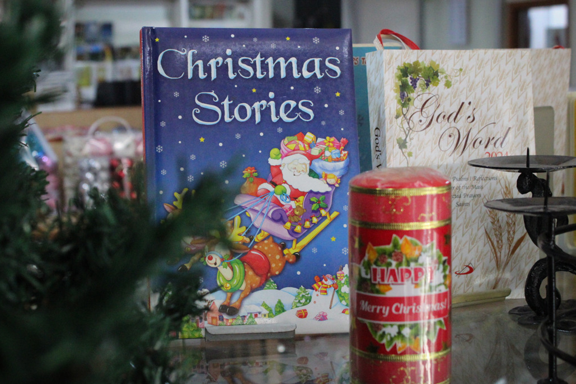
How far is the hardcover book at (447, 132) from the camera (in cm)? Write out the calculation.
Edge pixels: (447, 50), (457, 299)
Actual size ~ 35.9 cm
Apparent size = sqrt((457 - 447)**2 + (299 - 50)**2) = 249 px
Focal length ~ 550 px
Depth = focal length * actual size / apparent size = 550 * 35.9 / 249 = 79.3 cm
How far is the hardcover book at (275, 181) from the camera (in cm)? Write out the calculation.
Edge pixels: (250, 29), (250, 329)
Actual size ~ 38.7 cm
Apparent size = 329 - 29 = 300 px
Depth = focal length * actual size / apparent size = 550 * 38.7 / 300 = 71.0 cm
